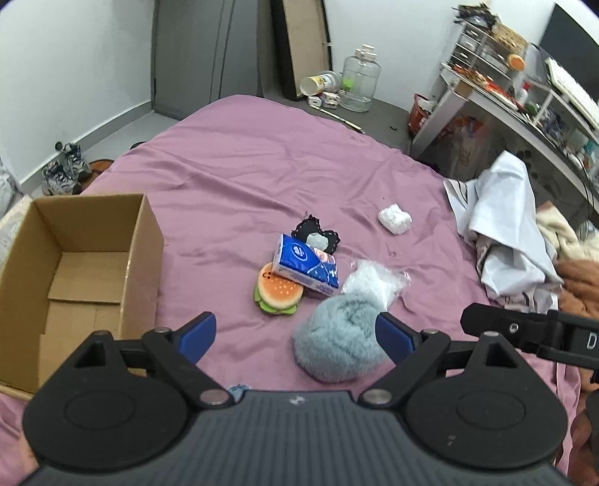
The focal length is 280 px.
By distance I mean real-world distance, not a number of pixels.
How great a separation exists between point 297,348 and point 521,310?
0.410 metres

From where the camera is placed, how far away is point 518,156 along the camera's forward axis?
0.679 meters

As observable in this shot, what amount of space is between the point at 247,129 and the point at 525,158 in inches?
35.29

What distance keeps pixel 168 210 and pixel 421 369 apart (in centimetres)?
35.7

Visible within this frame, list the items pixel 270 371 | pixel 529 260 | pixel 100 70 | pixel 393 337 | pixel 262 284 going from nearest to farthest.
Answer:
pixel 393 337 < pixel 270 371 < pixel 262 284 < pixel 529 260 < pixel 100 70

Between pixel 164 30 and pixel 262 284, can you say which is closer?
pixel 262 284

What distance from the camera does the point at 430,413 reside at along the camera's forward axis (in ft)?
0.164

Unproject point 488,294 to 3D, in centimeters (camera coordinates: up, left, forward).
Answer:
(-7.0, -30.2, 35.8)

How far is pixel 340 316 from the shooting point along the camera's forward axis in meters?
0.231

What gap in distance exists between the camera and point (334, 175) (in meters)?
0.463

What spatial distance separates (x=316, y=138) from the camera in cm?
52.8

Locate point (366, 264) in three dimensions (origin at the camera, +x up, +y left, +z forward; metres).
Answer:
(-0.017, -0.081, 0.316)

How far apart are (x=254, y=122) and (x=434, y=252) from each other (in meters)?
0.417

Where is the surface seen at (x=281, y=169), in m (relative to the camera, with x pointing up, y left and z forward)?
(0.131, 0.024, 0.442)

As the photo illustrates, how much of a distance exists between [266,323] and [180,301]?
0.096 meters

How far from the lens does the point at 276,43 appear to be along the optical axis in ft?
2.036

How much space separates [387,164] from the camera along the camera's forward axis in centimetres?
50.7

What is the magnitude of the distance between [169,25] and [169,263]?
4.628ft

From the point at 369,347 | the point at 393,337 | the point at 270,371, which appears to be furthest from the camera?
the point at 270,371

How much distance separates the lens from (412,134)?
0.766m

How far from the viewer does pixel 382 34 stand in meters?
0.748

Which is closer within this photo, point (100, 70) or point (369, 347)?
point (369, 347)

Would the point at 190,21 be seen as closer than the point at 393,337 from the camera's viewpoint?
No
